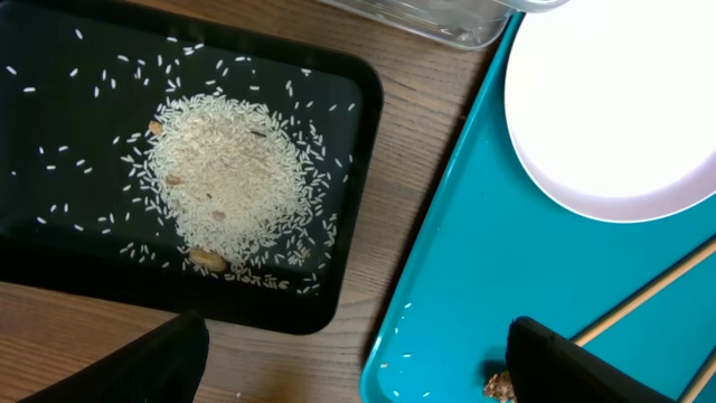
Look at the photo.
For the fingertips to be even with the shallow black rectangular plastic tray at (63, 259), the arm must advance 15.2 centimetres.
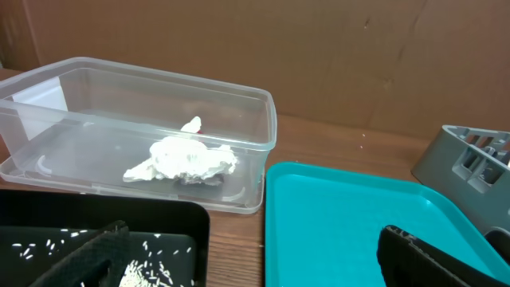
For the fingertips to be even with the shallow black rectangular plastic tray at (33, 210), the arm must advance 12.2 centimetres.
